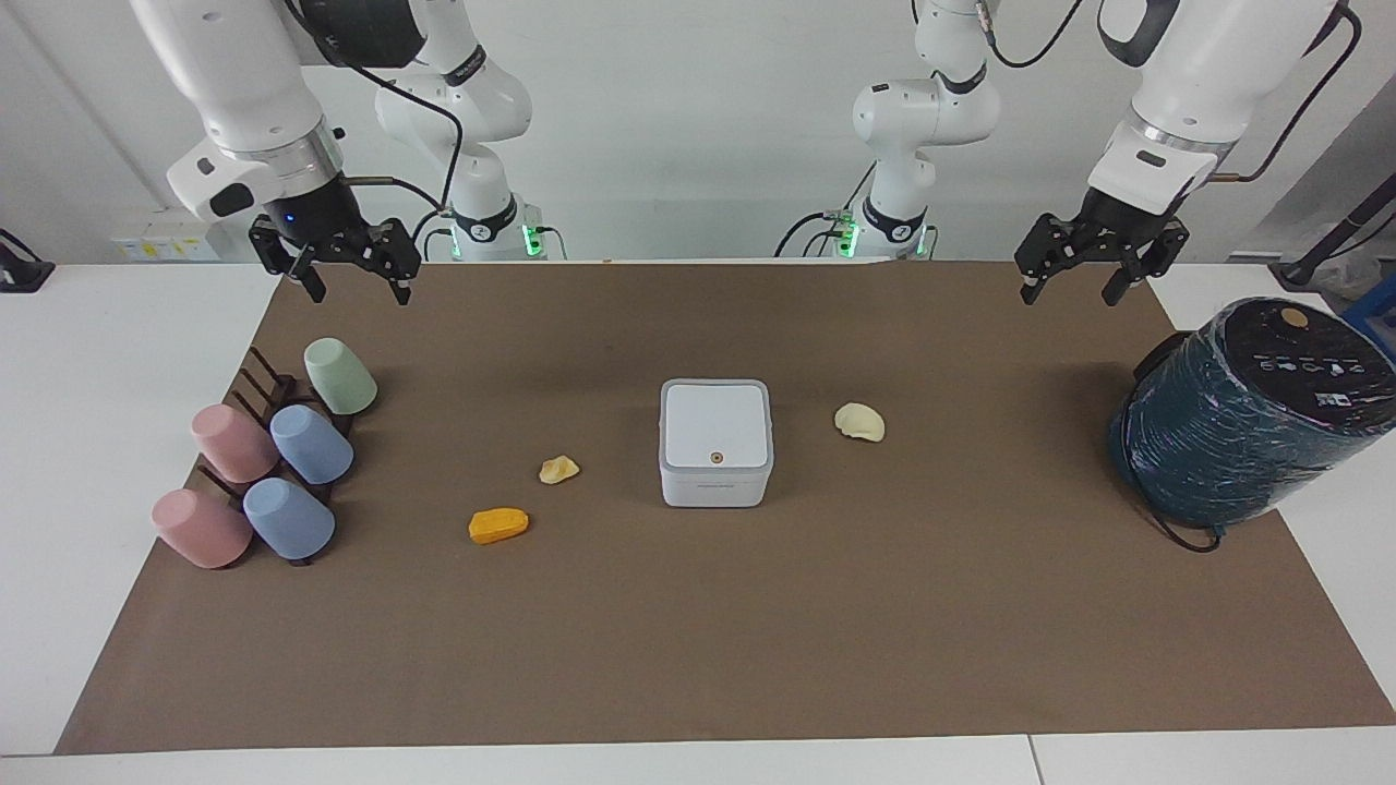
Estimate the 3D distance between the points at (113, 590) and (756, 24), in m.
1.548
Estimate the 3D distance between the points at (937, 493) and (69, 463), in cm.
126.9
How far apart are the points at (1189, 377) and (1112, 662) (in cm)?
37.6
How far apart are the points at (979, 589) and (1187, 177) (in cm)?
56.7
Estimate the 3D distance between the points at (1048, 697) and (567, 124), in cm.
156.5
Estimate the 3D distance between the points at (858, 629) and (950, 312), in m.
0.597
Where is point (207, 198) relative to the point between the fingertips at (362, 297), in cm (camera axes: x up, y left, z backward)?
4.9, 2.2, 20.0
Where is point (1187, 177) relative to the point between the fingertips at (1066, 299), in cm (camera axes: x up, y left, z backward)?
6.9, 1.2, 19.6
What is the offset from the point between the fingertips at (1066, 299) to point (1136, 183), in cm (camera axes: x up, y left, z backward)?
6.5, 4.9, 19.2
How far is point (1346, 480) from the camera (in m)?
1.011
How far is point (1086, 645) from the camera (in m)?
0.855
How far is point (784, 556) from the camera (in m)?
0.916
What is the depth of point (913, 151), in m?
1.171
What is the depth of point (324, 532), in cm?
88.7
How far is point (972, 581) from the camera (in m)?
0.899
